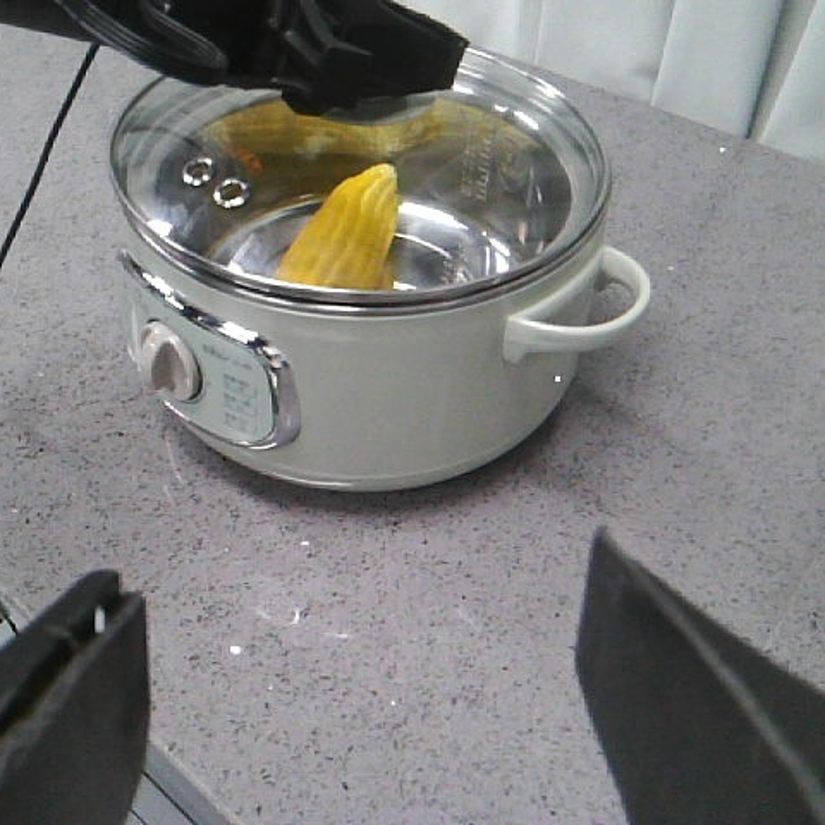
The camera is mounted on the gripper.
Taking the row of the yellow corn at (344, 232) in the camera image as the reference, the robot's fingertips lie below it.
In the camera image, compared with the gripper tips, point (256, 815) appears lower.
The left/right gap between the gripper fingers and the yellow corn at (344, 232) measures 0.4 cm left.
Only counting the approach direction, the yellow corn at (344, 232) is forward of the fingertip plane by 34.5 cm.
